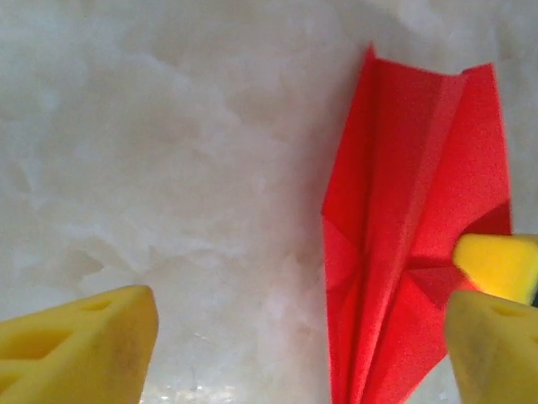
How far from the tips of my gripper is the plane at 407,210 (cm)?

10.5 cm

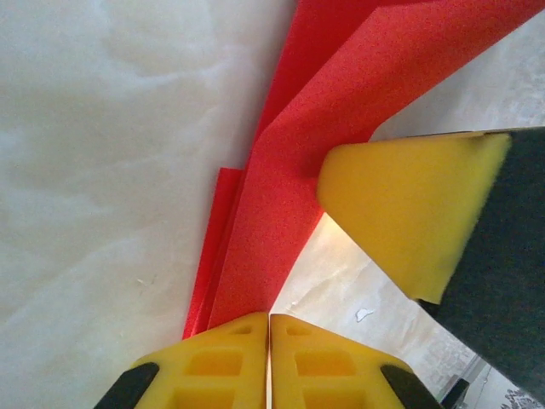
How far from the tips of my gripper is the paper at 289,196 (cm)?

3.8 cm

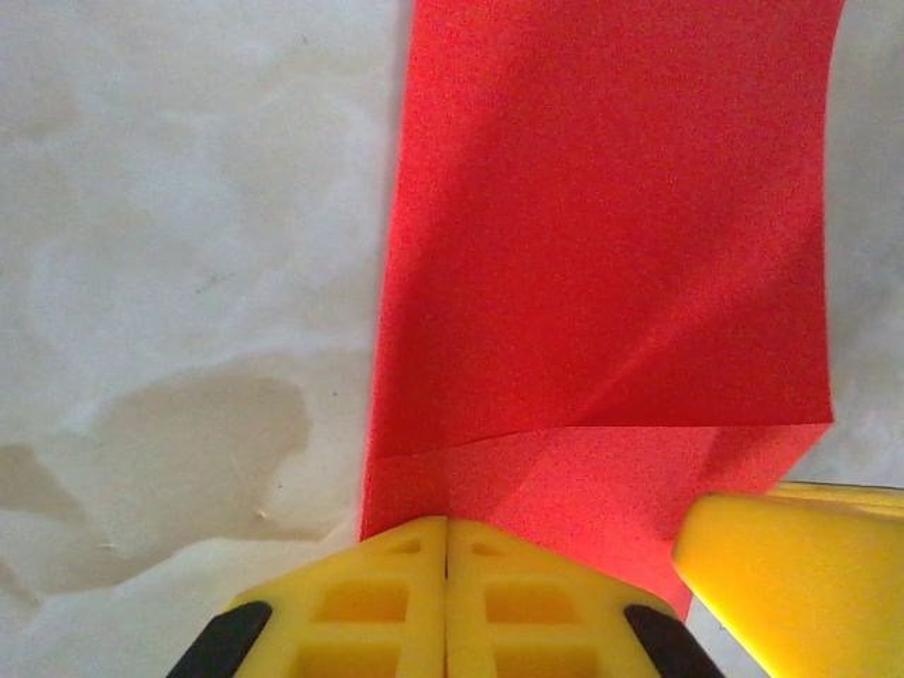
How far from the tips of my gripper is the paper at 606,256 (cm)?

5.7 cm

